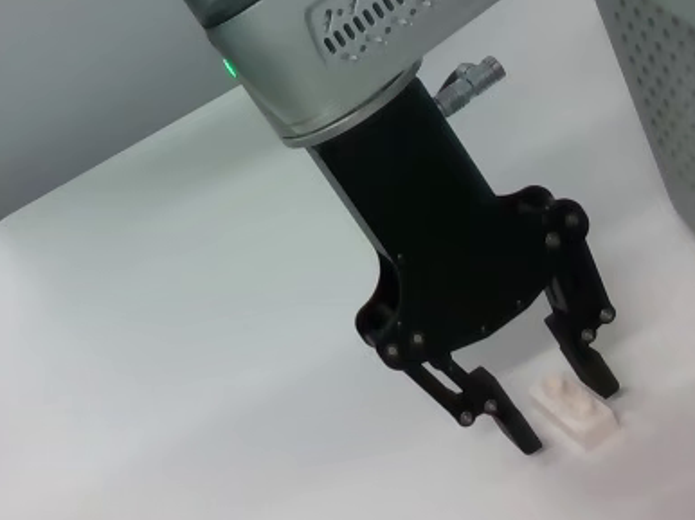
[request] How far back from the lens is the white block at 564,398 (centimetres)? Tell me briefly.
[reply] The white block at 564,398 sits 42.3 cm from the camera.
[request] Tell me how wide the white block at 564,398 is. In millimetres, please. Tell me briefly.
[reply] Measured across, the white block at 564,398 comes to 18 mm.
